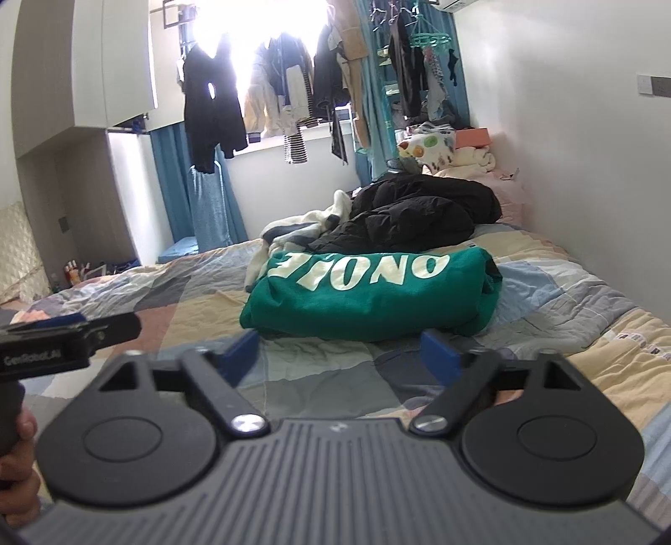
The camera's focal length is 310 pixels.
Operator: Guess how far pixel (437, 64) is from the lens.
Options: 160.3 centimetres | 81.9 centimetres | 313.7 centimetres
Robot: 160.3 centimetres
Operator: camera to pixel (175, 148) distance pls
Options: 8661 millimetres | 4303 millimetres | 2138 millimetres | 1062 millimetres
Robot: 2138 millimetres
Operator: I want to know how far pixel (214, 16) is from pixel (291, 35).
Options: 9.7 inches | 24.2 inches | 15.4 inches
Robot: 24.2 inches
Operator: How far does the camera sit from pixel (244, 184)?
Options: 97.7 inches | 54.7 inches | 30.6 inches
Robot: 97.7 inches
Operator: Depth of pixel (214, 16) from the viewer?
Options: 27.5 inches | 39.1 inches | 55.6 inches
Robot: 55.6 inches
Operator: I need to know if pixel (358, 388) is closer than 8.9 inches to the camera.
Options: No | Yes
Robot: No
